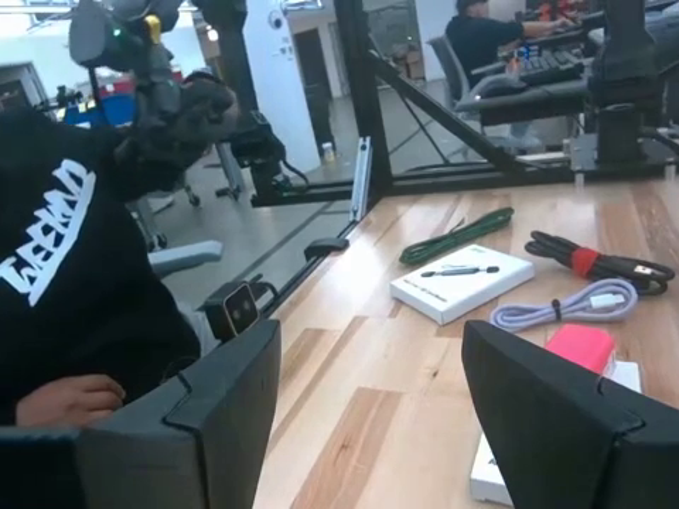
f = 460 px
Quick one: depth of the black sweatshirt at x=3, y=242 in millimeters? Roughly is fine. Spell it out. four hundred sixteen millimetres
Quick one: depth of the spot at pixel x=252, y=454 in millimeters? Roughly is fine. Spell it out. eighty-two millimetres
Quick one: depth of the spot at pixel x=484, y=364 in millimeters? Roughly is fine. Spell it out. ninety-five millimetres
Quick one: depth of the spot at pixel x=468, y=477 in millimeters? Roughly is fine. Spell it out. two hundred seventy-one millimetres
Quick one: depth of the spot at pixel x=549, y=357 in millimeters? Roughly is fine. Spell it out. eighty-four millimetres
